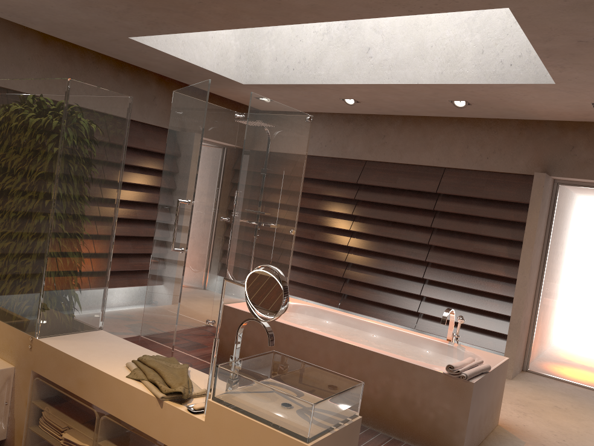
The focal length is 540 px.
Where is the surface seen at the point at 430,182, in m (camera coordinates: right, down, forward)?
(1.48, -0.44, 5.92)

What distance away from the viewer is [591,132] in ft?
16.7

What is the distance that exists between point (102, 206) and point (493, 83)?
3.01 m

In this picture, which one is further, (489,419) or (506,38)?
(506,38)

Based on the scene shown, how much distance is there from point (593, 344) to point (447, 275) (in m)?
1.52

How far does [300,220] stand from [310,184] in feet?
1.56

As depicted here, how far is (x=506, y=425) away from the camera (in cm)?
395

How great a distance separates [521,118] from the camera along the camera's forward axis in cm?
519

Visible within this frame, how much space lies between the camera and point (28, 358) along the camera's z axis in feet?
8.19

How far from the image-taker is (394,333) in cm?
432

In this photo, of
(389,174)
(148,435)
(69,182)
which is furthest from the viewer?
(389,174)

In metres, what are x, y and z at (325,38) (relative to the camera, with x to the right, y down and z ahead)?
(0.26, -1.70, 4.94)

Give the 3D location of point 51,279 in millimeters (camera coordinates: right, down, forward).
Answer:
(-1136, 261, 2473)

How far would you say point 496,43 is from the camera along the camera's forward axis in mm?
4078

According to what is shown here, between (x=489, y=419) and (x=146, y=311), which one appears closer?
(x=489, y=419)

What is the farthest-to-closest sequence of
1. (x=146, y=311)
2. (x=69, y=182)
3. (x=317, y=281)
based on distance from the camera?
(x=317, y=281), (x=146, y=311), (x=69, y=182)

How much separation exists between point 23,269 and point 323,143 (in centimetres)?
467

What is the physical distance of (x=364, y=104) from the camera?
5.63 m

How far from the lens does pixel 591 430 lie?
13.5 feet

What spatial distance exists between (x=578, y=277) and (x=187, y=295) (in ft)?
12.7

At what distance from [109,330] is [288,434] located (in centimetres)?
358

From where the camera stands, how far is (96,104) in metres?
2.53
